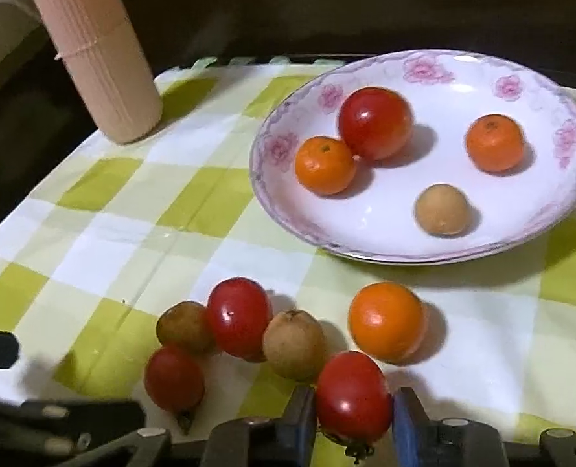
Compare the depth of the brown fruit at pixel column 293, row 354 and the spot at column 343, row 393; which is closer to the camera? the spot at column 343, row 393
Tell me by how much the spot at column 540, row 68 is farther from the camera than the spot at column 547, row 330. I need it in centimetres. 15.8 cm
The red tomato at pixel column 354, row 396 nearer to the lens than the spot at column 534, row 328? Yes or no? yes
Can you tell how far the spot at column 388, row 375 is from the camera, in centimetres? 19.2 cm
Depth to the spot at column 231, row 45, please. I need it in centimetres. 44.4 cm
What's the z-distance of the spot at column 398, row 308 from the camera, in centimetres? 18.1 cm
